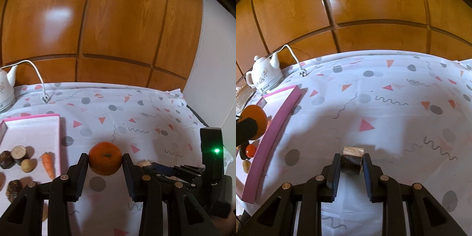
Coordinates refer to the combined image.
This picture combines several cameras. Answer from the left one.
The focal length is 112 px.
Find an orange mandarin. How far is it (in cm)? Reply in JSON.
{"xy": [105, 158], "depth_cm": 10.7}
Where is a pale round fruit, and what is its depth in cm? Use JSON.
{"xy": [27, 165], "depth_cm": 16.1}
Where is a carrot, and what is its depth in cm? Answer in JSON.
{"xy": [48, 165], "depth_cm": 17.8}
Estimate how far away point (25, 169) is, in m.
0.157
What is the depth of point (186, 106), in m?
0.620
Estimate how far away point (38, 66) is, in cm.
36.9
